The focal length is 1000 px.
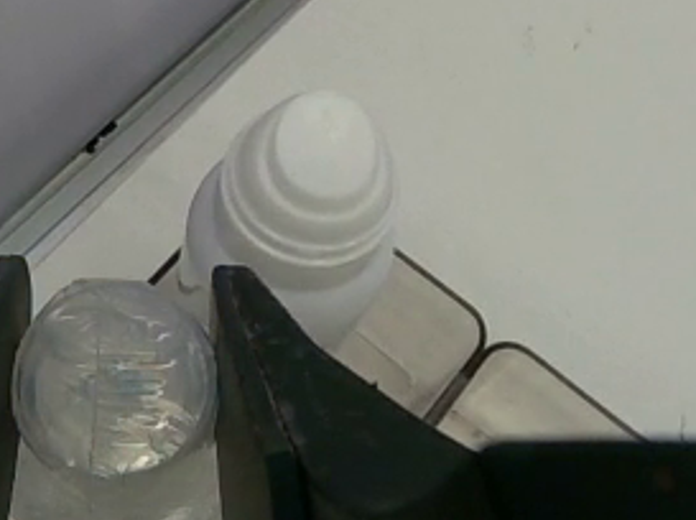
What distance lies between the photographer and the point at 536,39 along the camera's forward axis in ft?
1.332

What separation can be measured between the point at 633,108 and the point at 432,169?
0.088 metres

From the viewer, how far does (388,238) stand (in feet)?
0.653

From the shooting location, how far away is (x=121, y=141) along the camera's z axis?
0.363m

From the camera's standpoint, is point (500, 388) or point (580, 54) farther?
point (580, 54)

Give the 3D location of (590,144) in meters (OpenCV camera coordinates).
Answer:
(0.088, -0.044, 0.391)

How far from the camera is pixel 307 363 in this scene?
104 millimetres

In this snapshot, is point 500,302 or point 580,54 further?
point 580,54

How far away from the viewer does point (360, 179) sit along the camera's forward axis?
0.181m

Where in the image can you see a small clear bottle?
[113, 411]

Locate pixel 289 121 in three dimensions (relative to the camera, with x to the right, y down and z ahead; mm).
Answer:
(-11, -25, 179)

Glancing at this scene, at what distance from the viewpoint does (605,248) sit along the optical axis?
0.373 meters

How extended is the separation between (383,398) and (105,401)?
0.046 meters

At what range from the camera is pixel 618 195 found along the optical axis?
1.259 feet

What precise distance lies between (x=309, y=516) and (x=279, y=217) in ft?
0.380

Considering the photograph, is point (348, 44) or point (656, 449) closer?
point (656, 449)

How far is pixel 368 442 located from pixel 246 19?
1.072 feet

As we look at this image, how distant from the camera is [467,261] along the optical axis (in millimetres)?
359

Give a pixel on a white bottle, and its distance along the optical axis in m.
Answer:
[291,207], 0.180 m
